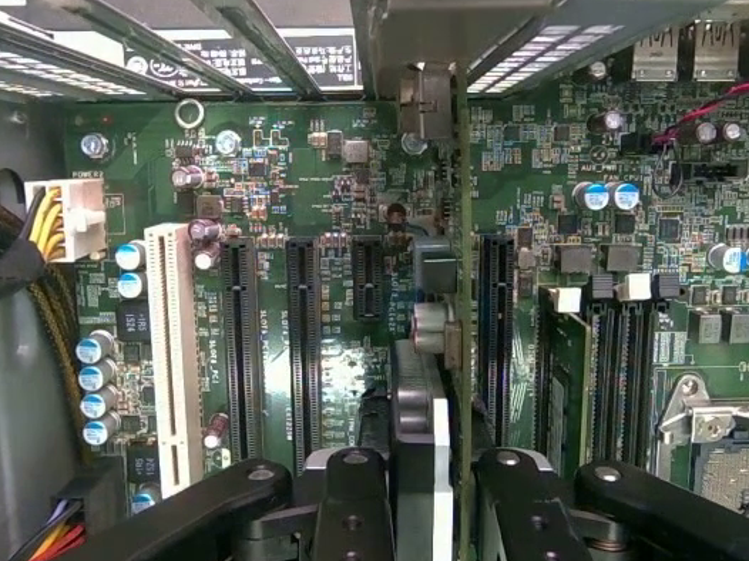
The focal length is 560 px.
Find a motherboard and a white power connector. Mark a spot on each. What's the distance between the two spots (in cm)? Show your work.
Motherboard: at (658, 285), depth ≈ 16.6 cm
White power connector: at (81, 197), depth ≈ 16.2 cm
Difference across the image ≈ 17.1 cm
Depth difference = 16.6 - 16.2 = 0.4 cm
Total distance = √(difference across the image² + depth difference²) = √(17.1² + 0.4²) = 17.1 cm
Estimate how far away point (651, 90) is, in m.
0.18
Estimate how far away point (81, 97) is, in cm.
16.0
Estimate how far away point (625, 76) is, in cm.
16.3
